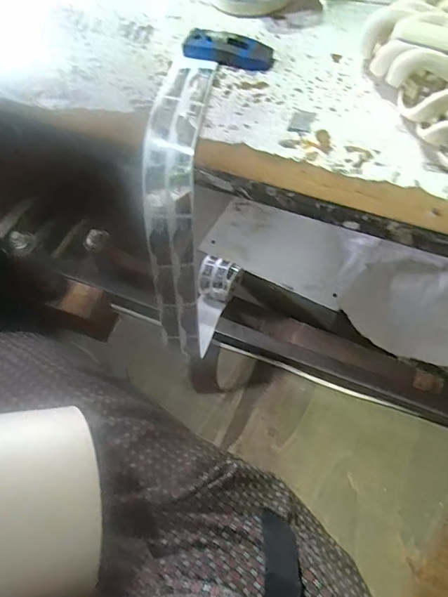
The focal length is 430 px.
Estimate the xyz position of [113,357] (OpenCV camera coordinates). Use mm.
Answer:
(-258, 137, 993)

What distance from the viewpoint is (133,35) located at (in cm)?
69.9

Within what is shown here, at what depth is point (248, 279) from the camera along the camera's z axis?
1067 mm

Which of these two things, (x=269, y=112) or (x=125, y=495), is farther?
(x=269, y=112)

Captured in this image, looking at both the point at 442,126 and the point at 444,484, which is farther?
the point at 444,484

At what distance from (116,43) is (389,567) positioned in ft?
3.40

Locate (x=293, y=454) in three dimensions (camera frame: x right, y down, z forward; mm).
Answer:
(146, 326, 886)

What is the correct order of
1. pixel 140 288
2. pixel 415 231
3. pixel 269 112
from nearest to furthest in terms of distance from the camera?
pixel 415 231, pixel 269 112, pixel 140 288

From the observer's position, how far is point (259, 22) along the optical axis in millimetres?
710

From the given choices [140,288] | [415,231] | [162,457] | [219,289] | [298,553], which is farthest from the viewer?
[140,288]

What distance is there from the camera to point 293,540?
1.280 feet

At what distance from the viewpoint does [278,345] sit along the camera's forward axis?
933 mm

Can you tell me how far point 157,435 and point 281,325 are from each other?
0.61 meters

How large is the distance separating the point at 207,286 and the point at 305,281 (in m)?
0.25

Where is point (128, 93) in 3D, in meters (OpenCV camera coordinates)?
(-0.141, -0.301, 0.625)

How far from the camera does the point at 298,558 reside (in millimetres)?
374

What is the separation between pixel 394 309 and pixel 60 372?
586mm

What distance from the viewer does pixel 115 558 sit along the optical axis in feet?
1.17

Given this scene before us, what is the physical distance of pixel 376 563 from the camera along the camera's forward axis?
31.06 inches

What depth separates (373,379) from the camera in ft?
3.23

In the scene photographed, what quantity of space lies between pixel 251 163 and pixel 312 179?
82 mm

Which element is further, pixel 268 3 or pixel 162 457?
pixel 268 3

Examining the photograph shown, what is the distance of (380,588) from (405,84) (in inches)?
33.14
